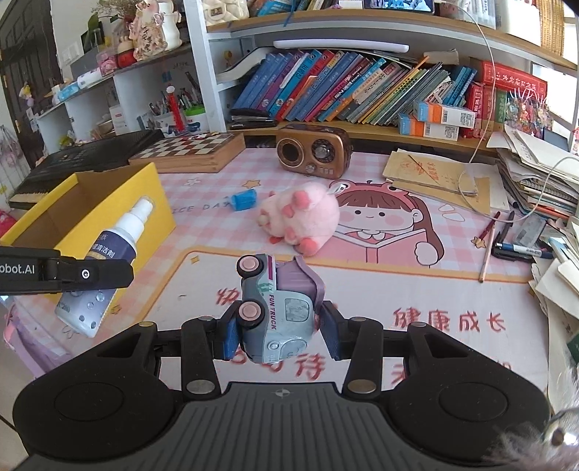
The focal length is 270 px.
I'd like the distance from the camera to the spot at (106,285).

~134mm

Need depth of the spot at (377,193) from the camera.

~452mm

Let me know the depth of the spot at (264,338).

~112mm

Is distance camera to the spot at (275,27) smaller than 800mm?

Yes

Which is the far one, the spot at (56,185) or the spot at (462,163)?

The spot at (56,185)

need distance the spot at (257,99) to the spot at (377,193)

~437mm

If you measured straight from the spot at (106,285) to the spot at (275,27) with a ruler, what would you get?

~682mm

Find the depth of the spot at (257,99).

~674mm

